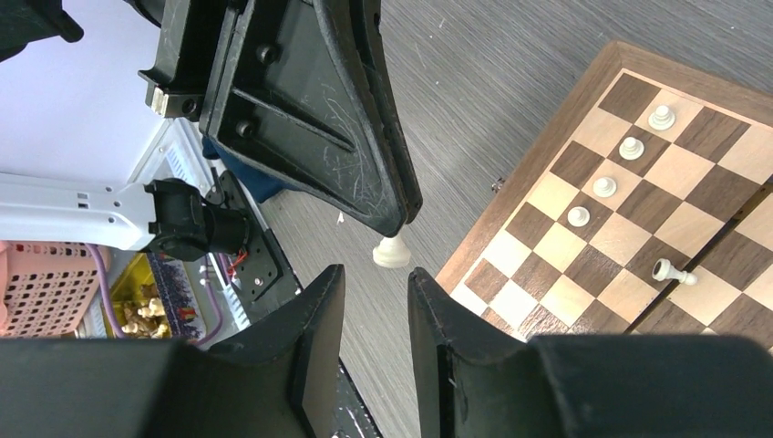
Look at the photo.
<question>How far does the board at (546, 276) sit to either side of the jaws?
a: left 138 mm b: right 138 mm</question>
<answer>b</answer>
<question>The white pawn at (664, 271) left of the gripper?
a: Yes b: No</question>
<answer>b</answer>
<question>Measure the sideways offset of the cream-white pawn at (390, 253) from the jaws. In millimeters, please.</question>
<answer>right 7 mm</answer>
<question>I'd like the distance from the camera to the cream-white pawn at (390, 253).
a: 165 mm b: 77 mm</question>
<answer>a</answer>
